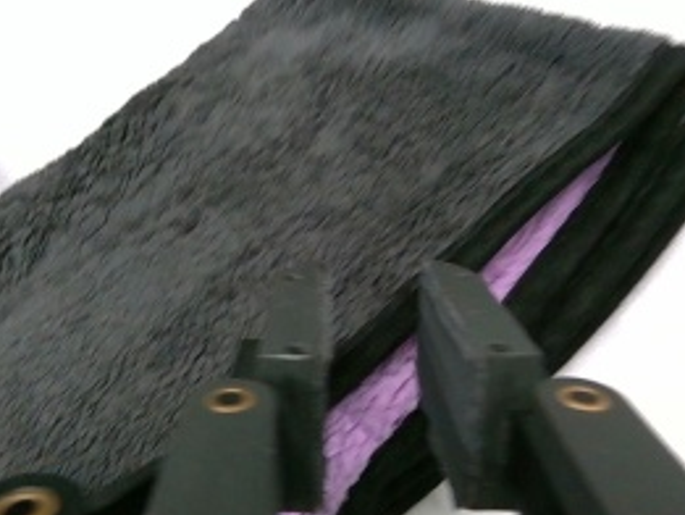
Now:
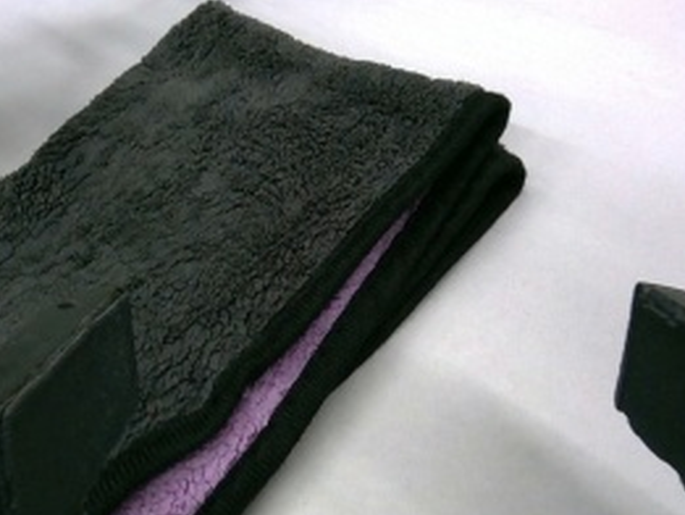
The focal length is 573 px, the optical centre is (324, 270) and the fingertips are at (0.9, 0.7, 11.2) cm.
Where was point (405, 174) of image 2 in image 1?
[578, 135]
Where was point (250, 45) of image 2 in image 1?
out of view
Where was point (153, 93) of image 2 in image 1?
[255, 43]
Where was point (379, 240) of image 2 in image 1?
[549, 205]
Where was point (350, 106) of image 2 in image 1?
[492, 55]
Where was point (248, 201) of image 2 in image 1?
[378, 165]
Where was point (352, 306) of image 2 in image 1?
[520, 289]
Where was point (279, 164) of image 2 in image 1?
[413, 121]
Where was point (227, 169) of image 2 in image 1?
[348, 126]
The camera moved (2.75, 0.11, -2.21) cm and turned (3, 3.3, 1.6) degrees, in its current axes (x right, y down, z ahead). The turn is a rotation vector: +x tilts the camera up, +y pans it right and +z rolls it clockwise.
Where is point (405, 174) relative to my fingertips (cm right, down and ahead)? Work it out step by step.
Same point in image 1: (578, 135)
Lens distortion: small
Corrected for the turn = (578, 135) rotated by (-3, -3.3, -1.6) degrees = (534, 163)
Disparity in x = 534 - 405 = 129 px
Pixels from centre = 534 - 324 = 210 px
Depth = (focal length * move right - pixels from centre * move ahead) / disparity = (573 * 2.75 - 210 * (-2.21)) / 129 = (1575.75 - (-464.1)) / 129 = 2039.85 / 129 = 15.8 cm
Right of the camera = (x - centre x) * depth / focal length = (405 - 324) * 15.8 / 573 = 2.2 cm
Down from the camera = (y - centre y) * depth / focal length = (174 - 270) * 15.8 / 573 = -2.6 cm
Offset = (right, down, depth) - fingertips = (2.2, -2.6, 15.8) - (0.9, 0.7, 11.2) = (1.3, -3.3, 4.6) cm
Is that point where the fingertips would close? no
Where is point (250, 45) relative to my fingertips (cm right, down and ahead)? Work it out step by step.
Same point in image 1: out of view, so can't triangulate
Depth by eye: about 21.4 cm
Right of the camera = (x - centre x) * depth / focal length = (250 - 324) * 21.4 / 573 = -2.8 cm
Down from the camera = (y - centre y) * depth / focal length = (45 - 270) * 21.4 / 573 = -8.4 cm
Offset = (right, down, depth) - fingertips = (-2.8, -8.4, 21.4) - (0.9, 0.7, 11.2) = (-3.7, -9.1, 10.2) cm
Is that point where the fingertips would close? no
